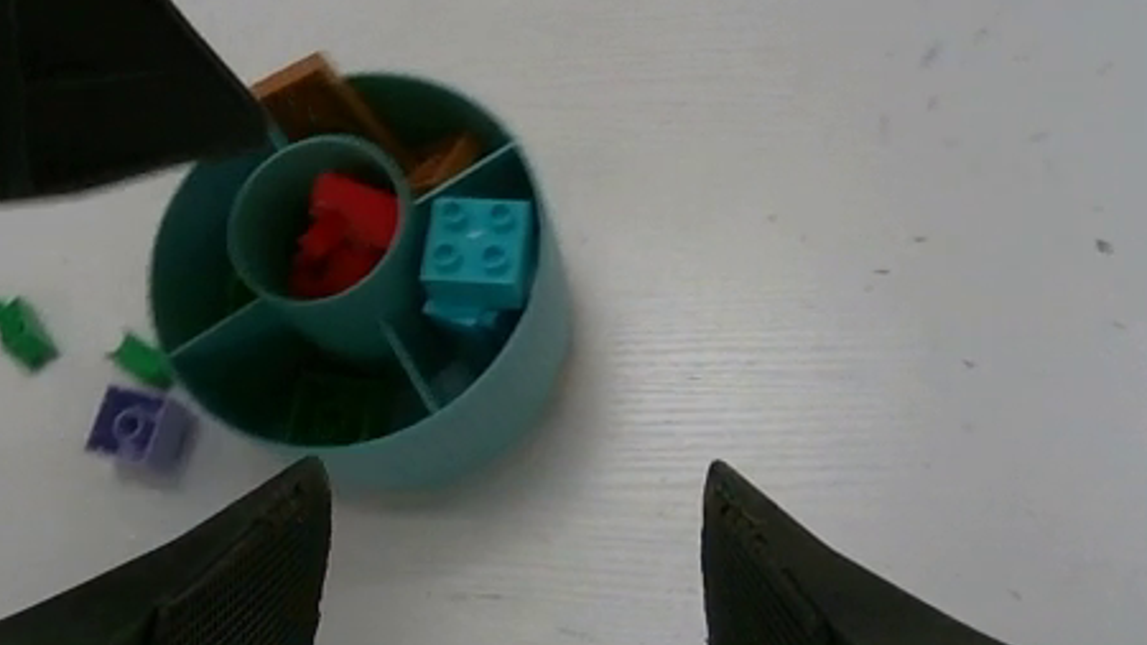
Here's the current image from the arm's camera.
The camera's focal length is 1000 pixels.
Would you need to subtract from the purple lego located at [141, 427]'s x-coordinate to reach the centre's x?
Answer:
no
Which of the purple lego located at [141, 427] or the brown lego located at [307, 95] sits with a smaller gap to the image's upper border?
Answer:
the brown lego
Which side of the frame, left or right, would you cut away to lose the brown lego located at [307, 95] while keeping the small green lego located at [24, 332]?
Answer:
right
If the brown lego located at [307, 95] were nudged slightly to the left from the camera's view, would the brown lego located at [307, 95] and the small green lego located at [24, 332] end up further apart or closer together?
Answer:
closer together
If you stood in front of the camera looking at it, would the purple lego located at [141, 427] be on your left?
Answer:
no
